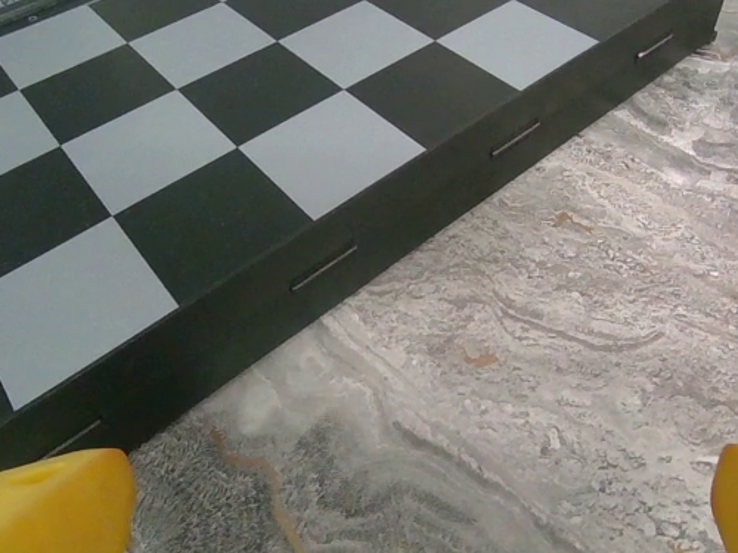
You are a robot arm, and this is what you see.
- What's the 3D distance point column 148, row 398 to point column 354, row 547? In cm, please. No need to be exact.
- Around 6cm.
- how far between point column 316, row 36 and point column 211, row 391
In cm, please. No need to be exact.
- roughly 13cm
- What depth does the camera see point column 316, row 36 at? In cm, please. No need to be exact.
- It's 21cm away.
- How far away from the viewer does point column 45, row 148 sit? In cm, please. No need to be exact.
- Close to 18cm.
